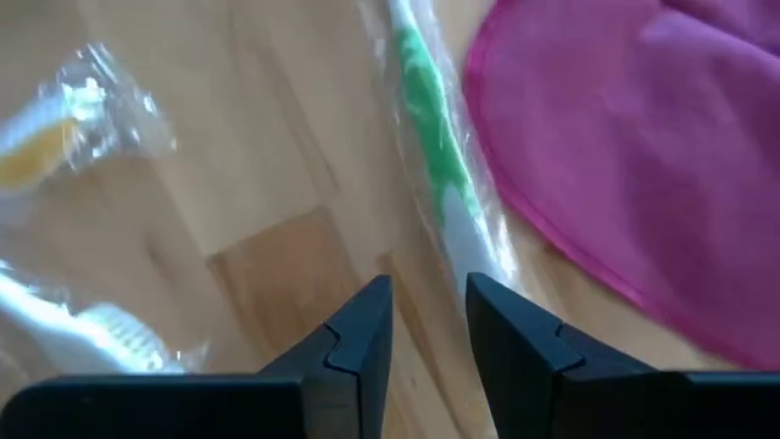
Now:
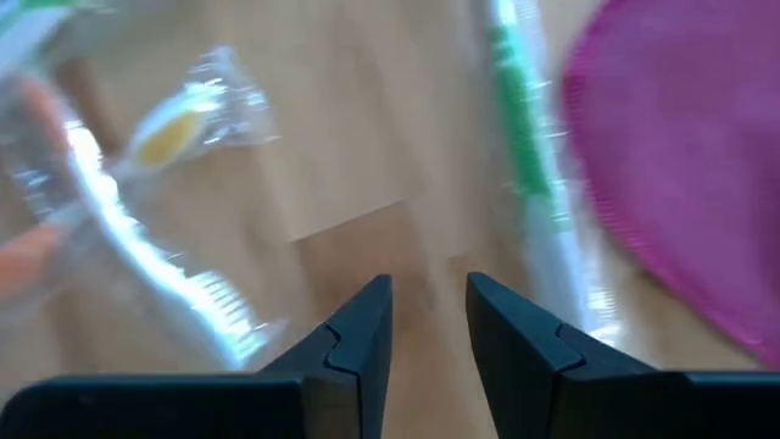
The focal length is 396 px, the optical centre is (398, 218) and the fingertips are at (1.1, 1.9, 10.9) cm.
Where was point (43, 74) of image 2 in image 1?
out of view
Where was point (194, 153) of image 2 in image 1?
[75, 166]
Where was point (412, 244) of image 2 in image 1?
[337, 248]
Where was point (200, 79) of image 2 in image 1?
[75, 84]
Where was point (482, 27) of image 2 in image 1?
[389, 28]
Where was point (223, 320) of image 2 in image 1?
[131, 356]
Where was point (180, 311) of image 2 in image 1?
[79, 351]
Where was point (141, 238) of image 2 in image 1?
[11, 273]
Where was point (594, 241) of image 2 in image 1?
[503, 224]
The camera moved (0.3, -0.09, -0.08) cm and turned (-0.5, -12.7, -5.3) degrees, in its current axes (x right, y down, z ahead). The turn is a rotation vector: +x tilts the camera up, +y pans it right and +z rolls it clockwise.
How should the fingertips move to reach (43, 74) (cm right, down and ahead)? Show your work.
In image 1: out of view, so can't triangulate
Estimated depth ≈ 12.0 cm
Right of the camera = (x - centre x) * depth / focal length = (43 - 398) * 12.0 / 396 = -10.8 cm
Down from the camera = (y - centre y) * depth / focal length = (74 - 218) * 12.0 / 396 = -4.4 cm
From the fingertips = (right, down, depth) - fingertips = (-10.8, -4.4, 12.0) - (1.1, 1.9, 10.9) = (-11.9, -6.3, 1.1) cm
If I closed now, would that point be between the fingertips? no
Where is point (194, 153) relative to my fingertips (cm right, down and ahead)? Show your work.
In image 1: (75, 166)
Lens distortion: small, but the shift is too small to rely on once the turn is undone
Estimated depth ≈ 11.8 cm
Right of the camera = (x - centre x) * depth / focal length = (194 - 398) * 11.8 / 396 = -6.1 cm
Down from the camera = (y - centre y) * depth / focal length = (153 - 218) * 11.8 / 396 = -1.9 cm
From the fingertips = (right, down, depth) - fingertips = (-6.1, -1.9, 11.8) - (1.1, 1.9, 10.9) = (-7.2, -3.8, 0.9) cm
If I closed now, would that point be between the fingertips? no
